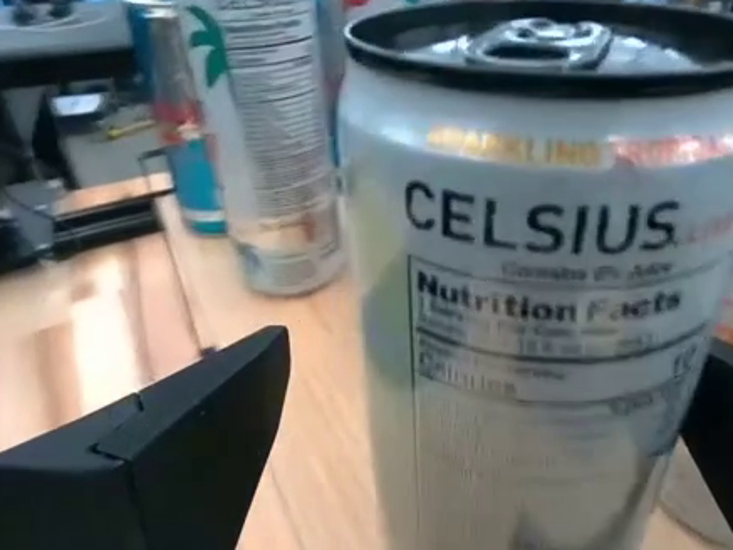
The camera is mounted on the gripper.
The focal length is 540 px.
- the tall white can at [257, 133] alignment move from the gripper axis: left 83 millimetres, up 22 millimetres
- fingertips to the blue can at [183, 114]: 249 millimetres
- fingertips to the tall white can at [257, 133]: 163 millimetres
